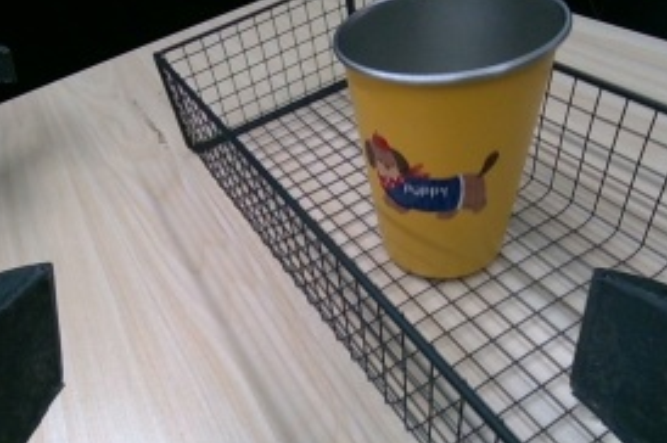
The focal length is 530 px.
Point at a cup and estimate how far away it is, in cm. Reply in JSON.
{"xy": [446, 47], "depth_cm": 24.2}
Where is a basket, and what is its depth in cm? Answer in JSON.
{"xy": [490, 368], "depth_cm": 21.9}
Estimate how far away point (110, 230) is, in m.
0.341
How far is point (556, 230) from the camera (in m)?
0.264
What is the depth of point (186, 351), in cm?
26.0
